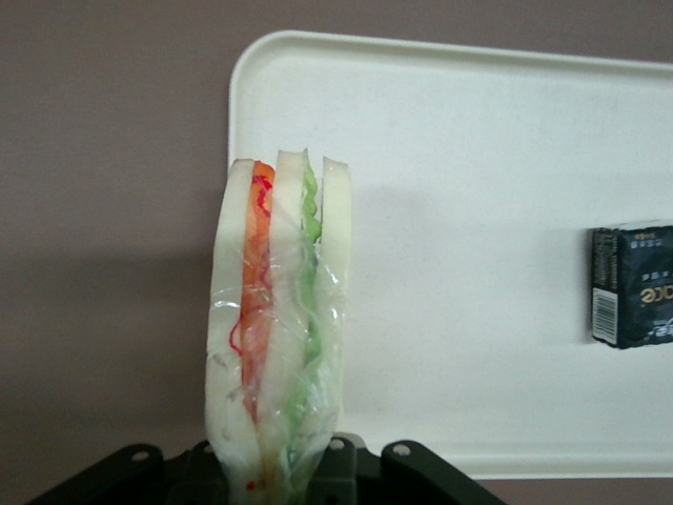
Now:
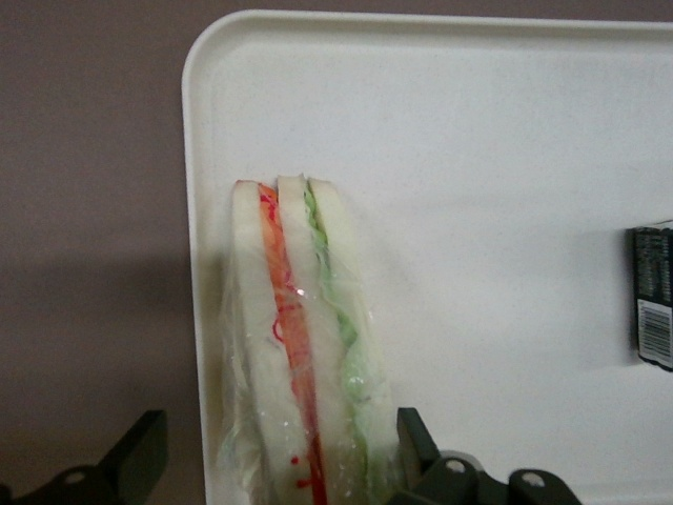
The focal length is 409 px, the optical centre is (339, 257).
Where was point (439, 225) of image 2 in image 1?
[431, 215]
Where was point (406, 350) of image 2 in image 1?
[398, 318]
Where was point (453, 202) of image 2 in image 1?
[444, 197]
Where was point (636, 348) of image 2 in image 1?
[590, 329]
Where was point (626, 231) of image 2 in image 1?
[587, 231]
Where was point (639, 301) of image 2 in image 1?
[594, 289]
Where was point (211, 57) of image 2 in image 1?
[254, 65]
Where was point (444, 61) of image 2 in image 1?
[444, 80]
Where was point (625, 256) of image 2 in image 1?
[585, 251]
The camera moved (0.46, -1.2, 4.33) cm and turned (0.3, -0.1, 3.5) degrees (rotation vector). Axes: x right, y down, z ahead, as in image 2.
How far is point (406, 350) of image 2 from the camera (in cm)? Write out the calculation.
Same point in image 1: (398, 318)
Lens distortion: small
Corrected for the turn = (398, 318) rotated by (-0.3, 0.1, -3.5) degrees = (402, 316)
Parallax in y = 316 - 350 = -34 px
Pixels from centre = 316 - 257 = 59 px
Depth = (focal length · move down - pixels from centre · move ahead) / parallax = (409 · (-1.2) - 59 · 4.33) / (-34) = (-490.8 - 255.47) / (-34) = -746.27 / (-34) = 21.9 cm
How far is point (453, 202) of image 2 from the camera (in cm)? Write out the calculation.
Same point in image 1: (444, 197)
Lens distortion: small
Corrected for the turn = (444, 197) rotated by (-0.3, 0.1, -3.5) degrees = (441, 193)
Parallax in x = 441 - 453 = -12 px
Pixels from centre = 441 - 339 = 102 px
Depth = (focal length · move right - pixels from centre · move ahead) / parallax = (409 · 0.46 - 102 · 4.33) / (-12) = (188.14 - 441.66) / (-12) = -253.52 / (-12) = 21.1 cm
